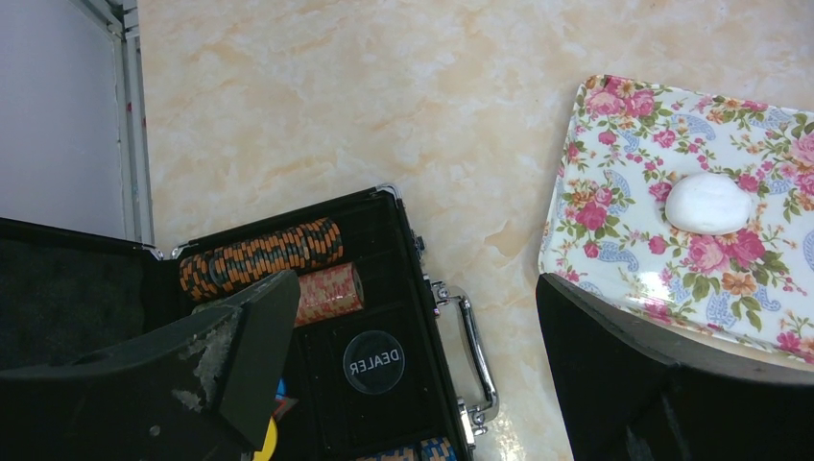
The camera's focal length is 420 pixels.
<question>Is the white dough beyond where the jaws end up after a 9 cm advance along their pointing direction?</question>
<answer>yes</answer>
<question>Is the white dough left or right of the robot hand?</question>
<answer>Easy: right.</answer>
